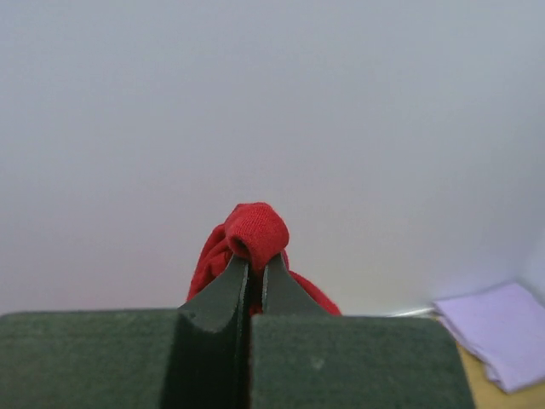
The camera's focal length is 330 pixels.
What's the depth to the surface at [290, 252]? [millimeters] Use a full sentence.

The camera's distance to the surface at [290, 252] comes out to 638 mm.

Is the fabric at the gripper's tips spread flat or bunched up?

Bunched up

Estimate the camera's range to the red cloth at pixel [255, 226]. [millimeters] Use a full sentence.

The red cloth at pixel [255, 226] sits 124 mm from the camera.

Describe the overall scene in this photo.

Dark gripper fingers reach in from the bottom of the view, with a bunched piece of fabric at their tips. Behind them is a plain, pale wall or surface, and a blurry lilac item lies on a tan surface at the lower right.

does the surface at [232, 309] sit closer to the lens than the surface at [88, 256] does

Yes

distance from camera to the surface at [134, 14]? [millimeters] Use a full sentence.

From the viewpoint of this photo, the surface at [134, 14] is 389 mm away.

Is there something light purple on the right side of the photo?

Yes, there is a light purple item at the lower right.

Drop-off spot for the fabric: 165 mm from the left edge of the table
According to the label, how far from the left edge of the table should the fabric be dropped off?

165 mm

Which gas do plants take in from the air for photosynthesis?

Carbon dioxide

